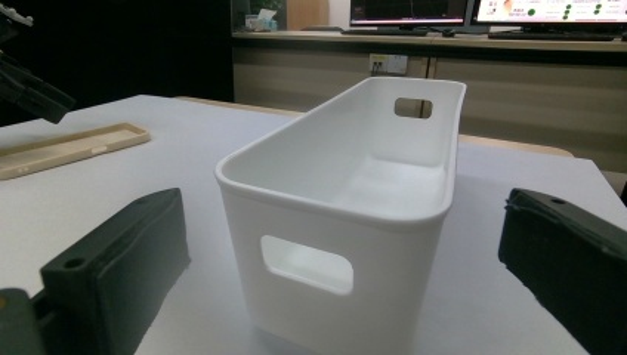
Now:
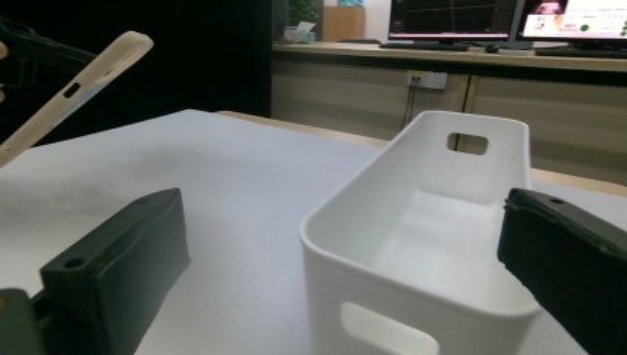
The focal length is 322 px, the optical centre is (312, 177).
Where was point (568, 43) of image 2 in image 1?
[519, 27]
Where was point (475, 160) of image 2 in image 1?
[421, 124]
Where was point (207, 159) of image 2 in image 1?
[157, 139]
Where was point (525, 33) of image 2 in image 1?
[479, 18]
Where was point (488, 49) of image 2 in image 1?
[445, 33]
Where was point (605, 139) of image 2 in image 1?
[552, 117]
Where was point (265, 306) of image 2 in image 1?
[207, 269]
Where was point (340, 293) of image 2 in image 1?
[260, 227]
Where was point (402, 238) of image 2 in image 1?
[351, 201]
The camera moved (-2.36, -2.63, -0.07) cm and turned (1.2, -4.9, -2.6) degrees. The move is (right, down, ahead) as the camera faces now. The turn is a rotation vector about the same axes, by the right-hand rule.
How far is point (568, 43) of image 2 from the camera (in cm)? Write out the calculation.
Match in image 1: (519, 27)
Lens distortion: small
Corrected for the turn = (519, 27) rotated by (-1.2, 4.9, 2.6) degrees = (565, 37)
Parallax in y = 37 - 43 = -6 px, too small to triangulate
Depth by eye: about 142.1 cm
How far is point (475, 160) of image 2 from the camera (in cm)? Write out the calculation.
Match in image 1: (421, 124)
Lens distortion: small
Corrected for the turn = (421, 124) rotated by (-1.2, 4.9, 2.6) degrees = (455, 135)
Parallax in y = 135 - 160 = -25 px
Pixels from centre = 135 - 177 = -42 px
Depth = (focal length * move down - pixels from centre * move ahead) / parallax = (322 * (-2.63) - (-42) * (-0.07)) / (-25) = (-846.86 - 2.94) / (-25) = -849.8 / (-25) = 34.0 cm
